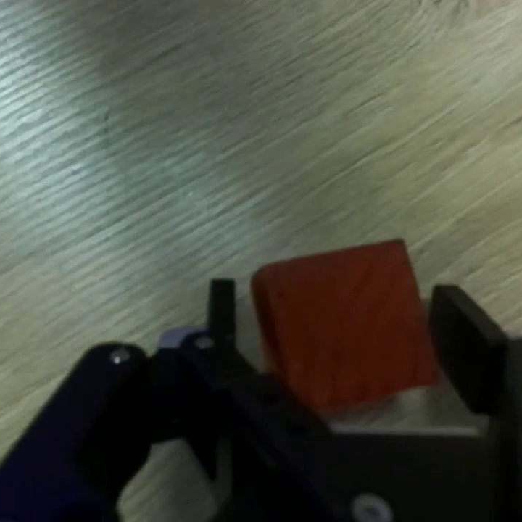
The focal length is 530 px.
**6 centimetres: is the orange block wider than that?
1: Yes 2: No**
2

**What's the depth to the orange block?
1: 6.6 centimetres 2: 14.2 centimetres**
2

